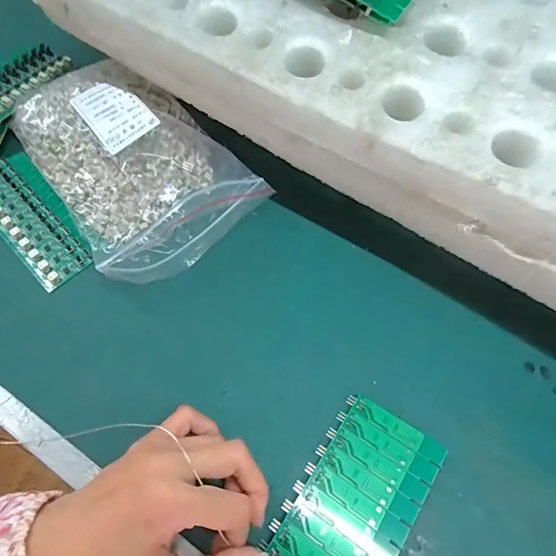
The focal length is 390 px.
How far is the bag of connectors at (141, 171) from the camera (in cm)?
34.6
